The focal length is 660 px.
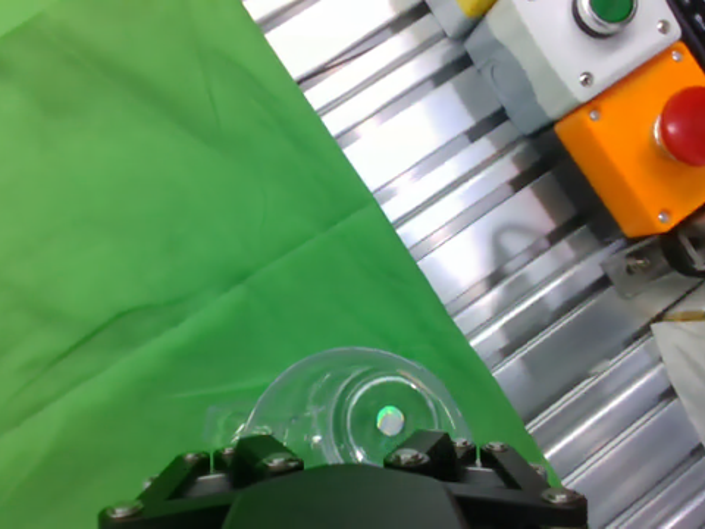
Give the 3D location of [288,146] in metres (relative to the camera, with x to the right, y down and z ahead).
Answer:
(-0.036, -0.068, 0.378)

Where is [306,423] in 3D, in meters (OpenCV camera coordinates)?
(-0.026, 0.089, 0.371)

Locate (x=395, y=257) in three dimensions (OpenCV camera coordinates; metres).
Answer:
(0.025, -0.004, 0.384)

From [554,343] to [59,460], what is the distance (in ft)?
0.937

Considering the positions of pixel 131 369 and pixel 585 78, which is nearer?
pixel 585 78

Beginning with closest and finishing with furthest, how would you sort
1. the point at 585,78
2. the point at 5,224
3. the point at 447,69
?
the point at 585,78 → the point at 5,224 → the point at 447,69

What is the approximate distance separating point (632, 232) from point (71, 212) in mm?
305

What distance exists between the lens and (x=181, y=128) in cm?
36.9

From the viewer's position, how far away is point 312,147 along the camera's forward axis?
0.380 meters

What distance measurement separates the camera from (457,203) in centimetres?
39.5

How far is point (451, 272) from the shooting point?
1.288ft

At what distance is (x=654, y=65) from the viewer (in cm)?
34.5

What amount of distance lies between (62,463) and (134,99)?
199 millimetres

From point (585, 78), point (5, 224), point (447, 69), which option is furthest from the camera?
point (447, 69)

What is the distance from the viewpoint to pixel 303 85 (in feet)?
1.260

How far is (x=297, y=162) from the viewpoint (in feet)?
1.242

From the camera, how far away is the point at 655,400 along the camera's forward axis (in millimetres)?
407

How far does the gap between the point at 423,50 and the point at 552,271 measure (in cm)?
15.4

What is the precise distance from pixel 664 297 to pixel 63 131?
364 mm

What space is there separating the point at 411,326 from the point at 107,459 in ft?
0.591

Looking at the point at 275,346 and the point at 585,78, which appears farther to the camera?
the point at 275,346

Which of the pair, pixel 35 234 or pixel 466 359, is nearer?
pixel 35 234

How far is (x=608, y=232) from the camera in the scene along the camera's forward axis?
40.6 centimetres
